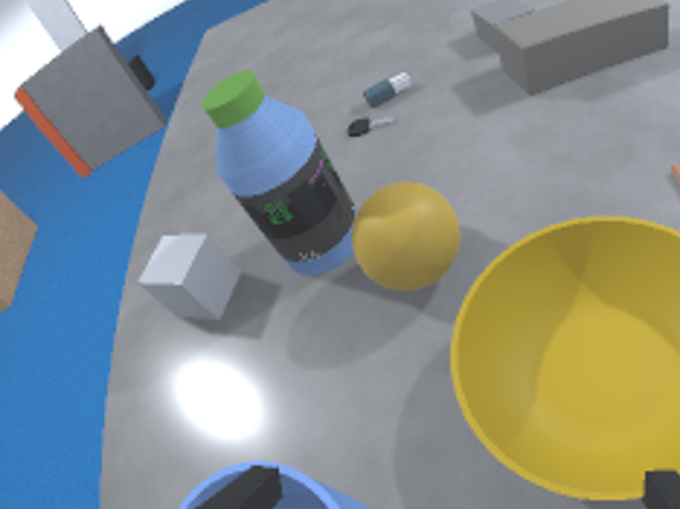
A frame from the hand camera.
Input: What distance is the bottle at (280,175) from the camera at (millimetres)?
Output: 266 mm
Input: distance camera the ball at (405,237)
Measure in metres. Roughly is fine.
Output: 0.24 m
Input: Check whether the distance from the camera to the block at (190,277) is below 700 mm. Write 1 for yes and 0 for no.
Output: 1
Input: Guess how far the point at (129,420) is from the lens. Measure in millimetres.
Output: 322 mm
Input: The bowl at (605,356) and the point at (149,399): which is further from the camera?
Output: the point at (149,399)
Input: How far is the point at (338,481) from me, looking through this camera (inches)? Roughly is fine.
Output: 9 in
